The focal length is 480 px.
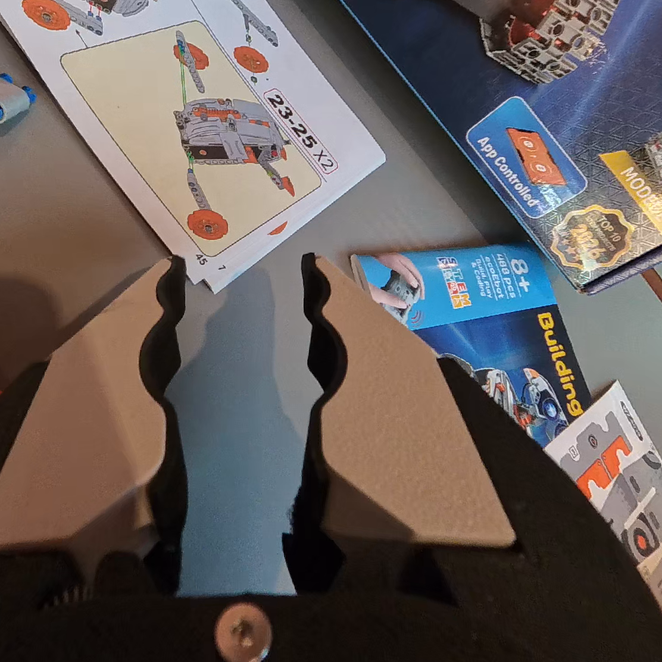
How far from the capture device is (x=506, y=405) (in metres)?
0.232

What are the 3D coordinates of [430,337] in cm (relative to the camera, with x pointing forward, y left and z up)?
(21.5, -3.9, -0.1)

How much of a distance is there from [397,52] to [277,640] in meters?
0.240

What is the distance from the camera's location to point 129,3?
17.0 cm

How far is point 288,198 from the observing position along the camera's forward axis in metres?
0.196

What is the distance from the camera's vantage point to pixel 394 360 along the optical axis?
97 mm

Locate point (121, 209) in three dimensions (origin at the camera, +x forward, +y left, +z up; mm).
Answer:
(153, 73, 43)

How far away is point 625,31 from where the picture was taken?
20.2cm

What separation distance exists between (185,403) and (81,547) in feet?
0.297

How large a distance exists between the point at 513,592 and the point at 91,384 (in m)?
0.071

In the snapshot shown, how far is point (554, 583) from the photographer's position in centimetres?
6.6

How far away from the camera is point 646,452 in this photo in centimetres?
28.5

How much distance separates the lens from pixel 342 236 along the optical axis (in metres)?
0.209

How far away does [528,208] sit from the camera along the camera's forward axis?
0.241m

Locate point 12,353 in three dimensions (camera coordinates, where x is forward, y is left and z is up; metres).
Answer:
(0.123, 0.091, -0.006)

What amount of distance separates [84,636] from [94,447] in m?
0.029
